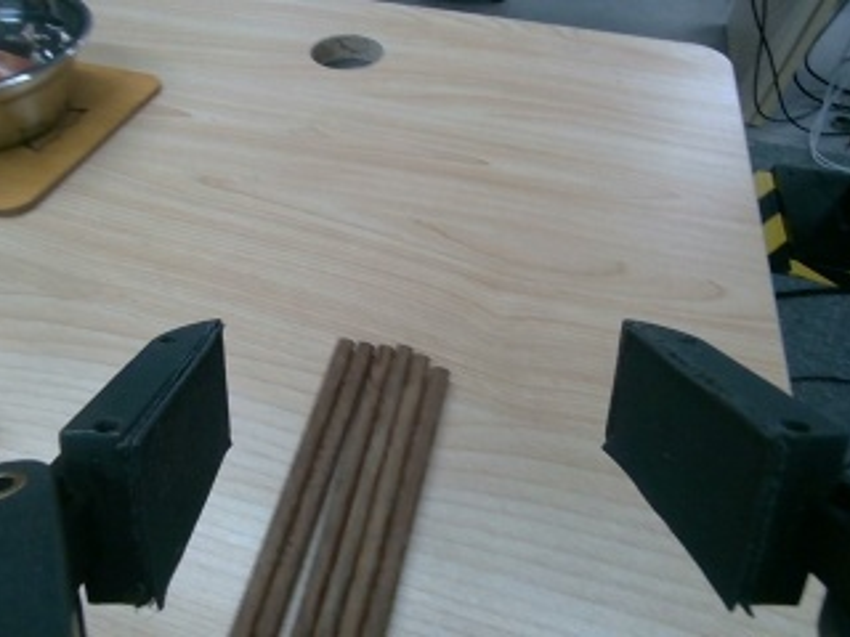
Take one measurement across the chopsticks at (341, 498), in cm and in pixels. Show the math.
Actual size ~ 4.3 cm
Edge pixels: (286, 480), (412, 522)
Size in pixels = sqrt((412 - 286)**2 + (522 - 480)**2) = 133 px
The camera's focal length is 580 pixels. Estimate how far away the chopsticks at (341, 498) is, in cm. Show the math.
Depth = focal length * actual size / size in pixels = 580 * 4.3 / 133 = 18.8 cm
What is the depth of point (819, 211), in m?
1.132
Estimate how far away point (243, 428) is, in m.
0.211
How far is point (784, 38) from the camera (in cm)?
123.8
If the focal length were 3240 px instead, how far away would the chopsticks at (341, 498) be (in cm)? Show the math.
Depth = focal length * actual size / size in pixels = 3240 * 4.3 / 133 = 104.8 cm
